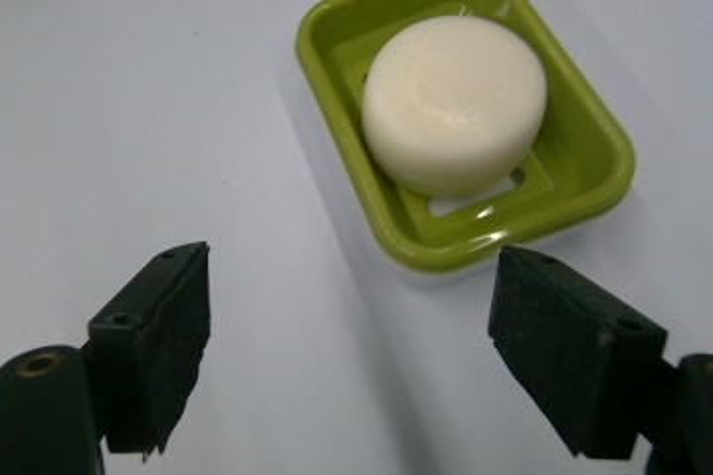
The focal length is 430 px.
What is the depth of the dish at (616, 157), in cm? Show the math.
Actual span ≈ 9.2 cm
Edge pixels: (341, 159), (572, 60)
Span in the image = √((572 - 341)² + (159 - 60)²) = 251 px
Depth = focal length · actual span / span in the image = 430 · 9.2 / 251 = 15.8 cm
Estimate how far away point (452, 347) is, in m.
0.166
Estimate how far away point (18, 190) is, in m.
0.223
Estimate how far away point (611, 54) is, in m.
0.195
